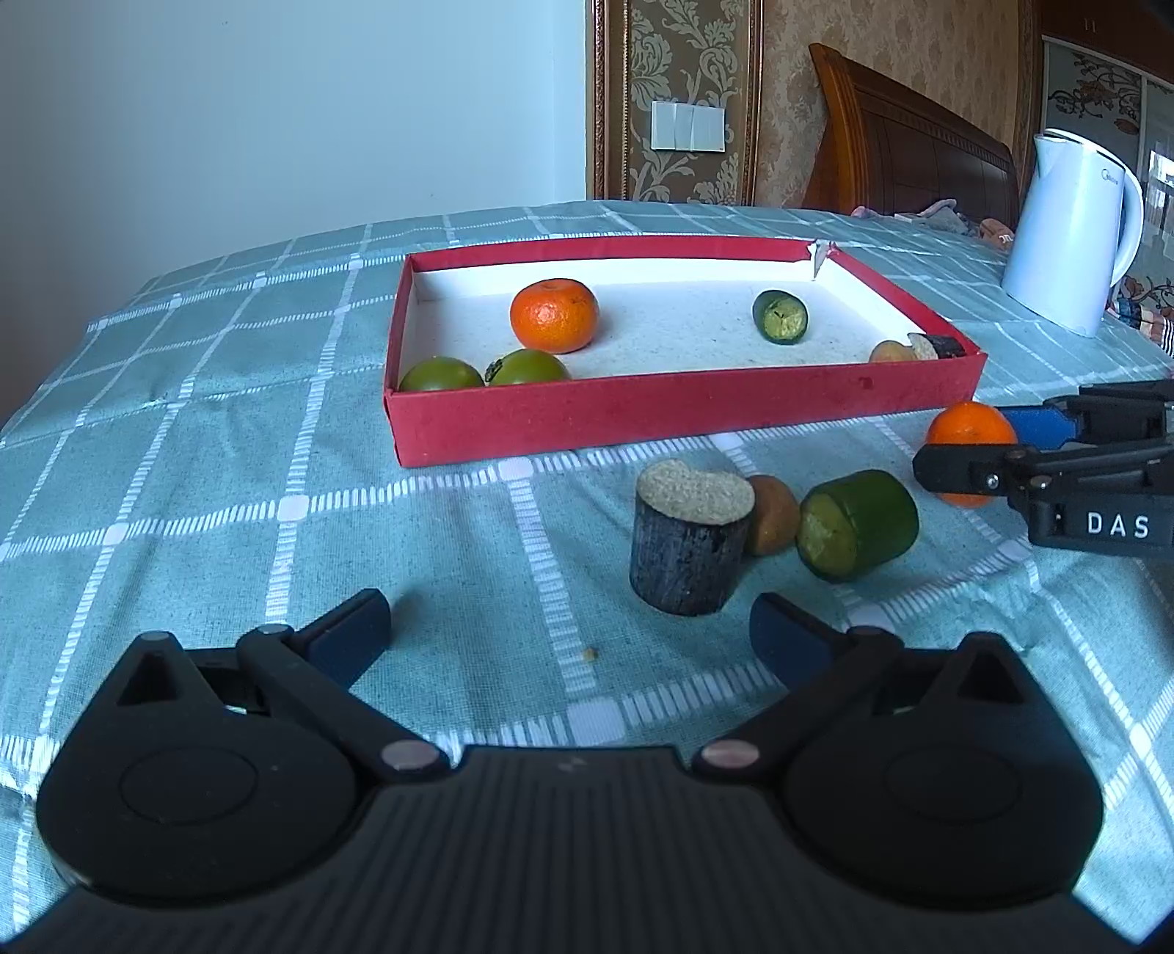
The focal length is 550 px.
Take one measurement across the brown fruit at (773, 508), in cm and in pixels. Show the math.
True size ≈ 2.6 cm
Opposite edges: (771, 555), (776, 477)
Apparent size = sqrt((776 - 771)^2 + (555 - 477)^2) = 78 px
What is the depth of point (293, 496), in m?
0.20
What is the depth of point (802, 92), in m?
0.97
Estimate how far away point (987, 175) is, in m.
1.48
